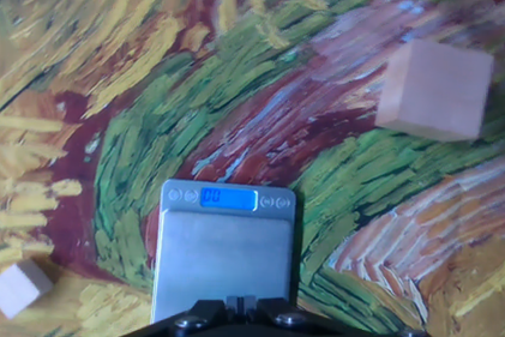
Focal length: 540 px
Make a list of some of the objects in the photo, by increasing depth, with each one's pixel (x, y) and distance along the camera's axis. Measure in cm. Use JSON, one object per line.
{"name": "wooden cube", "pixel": [432, 90], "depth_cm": 37.8}
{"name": "silver digital scale", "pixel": [217, 241], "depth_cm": 41.9}

